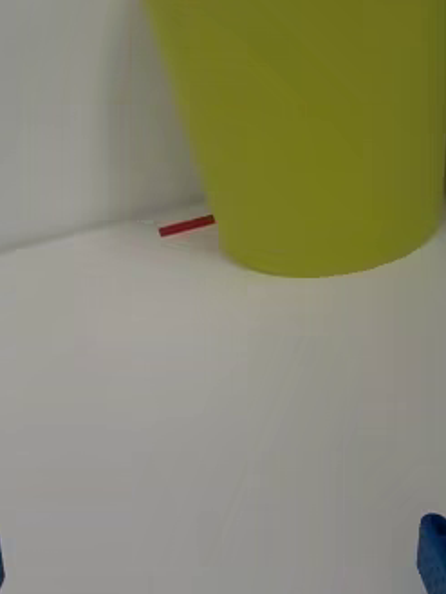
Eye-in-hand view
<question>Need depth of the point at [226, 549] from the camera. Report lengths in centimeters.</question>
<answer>28.7 cm</answer>
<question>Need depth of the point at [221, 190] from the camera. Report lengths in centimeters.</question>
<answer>46.8 cm</answer>
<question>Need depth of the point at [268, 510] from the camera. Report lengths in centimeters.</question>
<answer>30.3 cm</answer>
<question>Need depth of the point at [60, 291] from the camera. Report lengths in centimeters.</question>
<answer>53.1 cm</answer>
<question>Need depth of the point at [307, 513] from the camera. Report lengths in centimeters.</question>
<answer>29.7 cm</answer>
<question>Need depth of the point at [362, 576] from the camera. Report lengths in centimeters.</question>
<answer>26.6 cm</answer>
